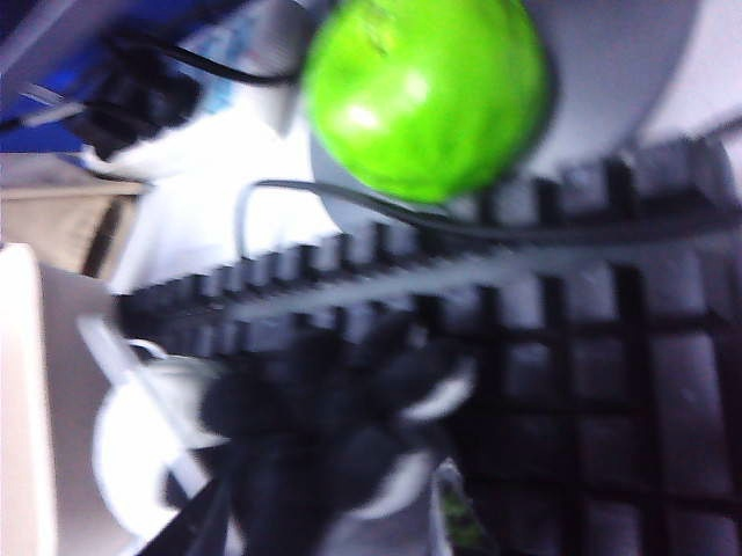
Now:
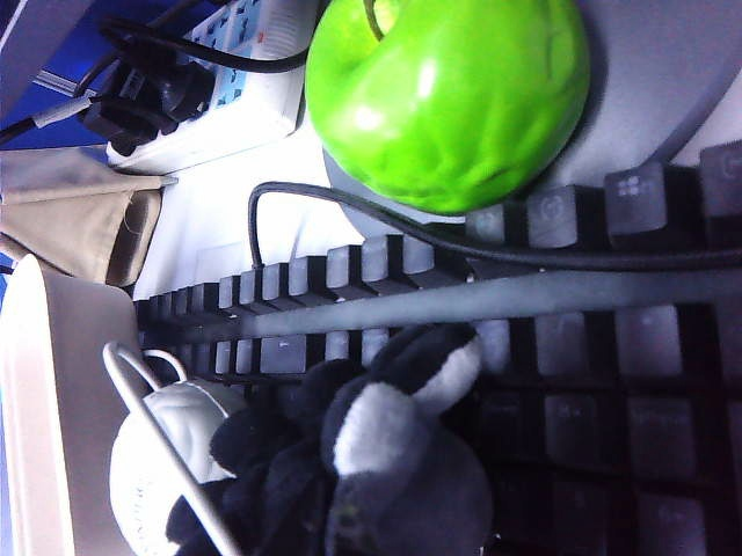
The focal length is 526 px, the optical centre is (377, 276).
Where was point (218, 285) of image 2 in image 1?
[207, 276]
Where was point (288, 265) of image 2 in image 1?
[278, 255]
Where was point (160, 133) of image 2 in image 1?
[144, 140]
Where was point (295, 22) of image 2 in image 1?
[285, 44]
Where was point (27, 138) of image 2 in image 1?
[0, 142]
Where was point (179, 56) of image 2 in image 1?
[172, 68]
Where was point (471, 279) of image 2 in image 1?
[447, 262]
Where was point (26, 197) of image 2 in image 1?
[8, 194]
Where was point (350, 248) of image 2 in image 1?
[341, 237]
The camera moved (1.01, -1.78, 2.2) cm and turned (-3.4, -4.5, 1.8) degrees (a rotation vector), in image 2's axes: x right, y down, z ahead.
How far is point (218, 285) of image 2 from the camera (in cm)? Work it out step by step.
Same point in image 1: (207, 276)
Lens distortion: small
Without the rotation = (207, 276) rotated by (3.4, 4.5, -1.8) degrees = (251, 250)
Parallax in y = 250 - 285 = -35 px
Pixels from centre = 250 - 276 = -26 px
Depth = (focal length * move down - pixels from centre * move ahead) / parallax = (526 * (-1.78) - (-26) * 2.2) / (-35) = (-936.28 - (-57.2)) / (-35) = -879.08 / (-35) = 25.1 cm
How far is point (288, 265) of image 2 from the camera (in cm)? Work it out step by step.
Same point in image 1: (278, 255)
Lens distortion: small
Without the rotation = (278, 255) rotated by (3.4, 4.5, -1.8) degrees = (319, 226)
Parallax in y = 226 - 265 = -39 px
Pixels from centre = 226 - 276 = -50 px
Depth = (focal length * move down - pixels from centre * move ahead) / parallax = (526 * (-1.78) - (-50) * 2.2) / (-39) = (-936.28 - (-110)) / (-39) = -826.28 / (-39) = 21.2 cm
